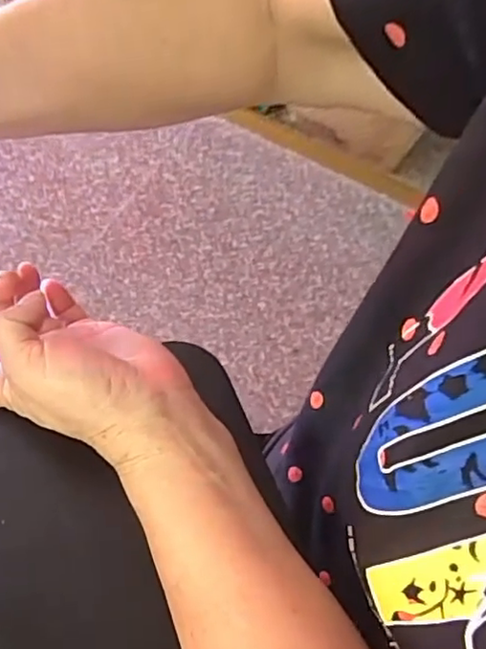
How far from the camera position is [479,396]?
22.6cm

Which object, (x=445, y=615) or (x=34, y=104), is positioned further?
(x=34, y=104)

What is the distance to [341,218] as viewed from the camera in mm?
1549

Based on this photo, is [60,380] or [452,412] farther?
[60,380]

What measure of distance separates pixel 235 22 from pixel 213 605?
286 millimetres

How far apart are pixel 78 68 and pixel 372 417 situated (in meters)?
0.228

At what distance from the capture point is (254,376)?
1261 mm

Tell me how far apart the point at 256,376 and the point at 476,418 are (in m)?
1.040

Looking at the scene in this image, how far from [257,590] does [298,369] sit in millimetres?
1068

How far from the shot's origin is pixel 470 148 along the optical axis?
0.259 meters

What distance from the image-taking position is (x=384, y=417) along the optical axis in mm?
260

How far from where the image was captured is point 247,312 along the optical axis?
1.344 meters

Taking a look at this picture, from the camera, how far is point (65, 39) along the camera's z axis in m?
0.333

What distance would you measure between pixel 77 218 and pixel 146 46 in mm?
1115

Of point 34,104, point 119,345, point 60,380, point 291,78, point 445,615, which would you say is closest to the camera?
point 445,615

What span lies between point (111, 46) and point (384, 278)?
0.584ft

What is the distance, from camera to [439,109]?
33.2 cm

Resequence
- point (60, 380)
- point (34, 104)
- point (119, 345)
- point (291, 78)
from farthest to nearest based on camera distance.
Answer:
point (291, 78)
point (34, 104)
point (119, 345)
point (60, 380)

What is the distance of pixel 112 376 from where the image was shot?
0.270 metres

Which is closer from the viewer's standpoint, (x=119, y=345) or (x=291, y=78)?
(x=119, y=345)

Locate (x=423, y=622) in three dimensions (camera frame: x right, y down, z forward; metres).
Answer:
(0.066, 0.109, 0.215)

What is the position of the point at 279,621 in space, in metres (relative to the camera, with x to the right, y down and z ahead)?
(0.017, 0.118, 0.226)

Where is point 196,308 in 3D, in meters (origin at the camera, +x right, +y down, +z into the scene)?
(-0.104, -0.019, 1.326)
